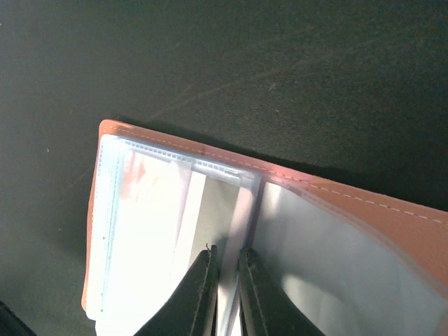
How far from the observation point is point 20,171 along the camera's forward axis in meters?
0.190

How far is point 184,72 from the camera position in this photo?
110 millimetres

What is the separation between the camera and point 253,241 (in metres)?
0.090

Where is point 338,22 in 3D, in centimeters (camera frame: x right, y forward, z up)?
(3.5, 8.0, 4.3)

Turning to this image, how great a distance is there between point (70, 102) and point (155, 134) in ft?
0.227

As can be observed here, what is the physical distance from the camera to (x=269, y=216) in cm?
8.7

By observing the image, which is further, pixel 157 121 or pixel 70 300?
pixel 70 300

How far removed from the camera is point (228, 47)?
0.325ft

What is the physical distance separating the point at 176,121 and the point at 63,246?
0.385 feet

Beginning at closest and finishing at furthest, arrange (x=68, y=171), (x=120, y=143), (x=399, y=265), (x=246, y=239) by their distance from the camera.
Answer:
(x=399, y=265) → (x=246, y=239) → (x=120, y=143) → (x=68, y=171)

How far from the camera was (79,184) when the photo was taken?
0.154 meters

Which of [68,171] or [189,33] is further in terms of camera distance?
[68,171]

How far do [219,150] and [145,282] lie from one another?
0.061 m

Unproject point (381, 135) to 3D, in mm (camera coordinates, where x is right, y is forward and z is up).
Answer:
(45, 76, 9)

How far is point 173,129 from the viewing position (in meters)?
0.115

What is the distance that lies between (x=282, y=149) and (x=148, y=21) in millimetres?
82

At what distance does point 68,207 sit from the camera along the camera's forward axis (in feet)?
0.530
